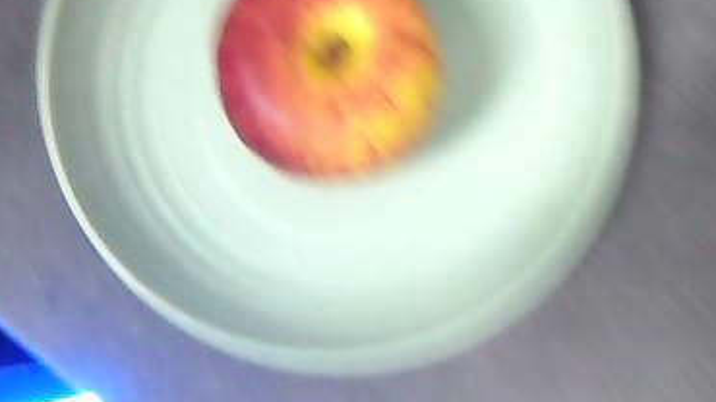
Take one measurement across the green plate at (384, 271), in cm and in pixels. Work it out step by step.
Actual size ~ 20.1 cm
Edges: (39, 103), (635, 103)
Apparent size = 635 - 39 = 596 px
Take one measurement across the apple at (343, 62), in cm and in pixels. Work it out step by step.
Actual size ~ 6.4 cm
Edges: (219, 70), (438, 57)
Apparent size = sqrt((438 - 219)**2 + (70 - 57)**2) = 219 px
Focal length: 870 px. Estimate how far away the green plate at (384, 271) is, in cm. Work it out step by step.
Distance from the camera = focal length * actual size / apparent size = 870 * 20.1 / 596 = 29.3 cm
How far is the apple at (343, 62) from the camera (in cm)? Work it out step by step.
Distance from the camera = focal length * actual size / apparent size = 870 * 6.4 / 219 = 25.4 cm
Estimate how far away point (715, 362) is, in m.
0.331
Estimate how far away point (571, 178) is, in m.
0.309
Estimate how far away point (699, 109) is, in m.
0.322
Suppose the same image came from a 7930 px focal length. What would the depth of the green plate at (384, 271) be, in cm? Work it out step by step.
Distance from the camera = focal length * actual size / apparent size = 7930 * 20.1 / 596 = 267.4 cm
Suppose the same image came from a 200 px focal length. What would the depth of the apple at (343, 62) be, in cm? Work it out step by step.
Distance from the camera = focal length * actual size / apparent size = 200 * 6.4 / 219 = 5.8 cm
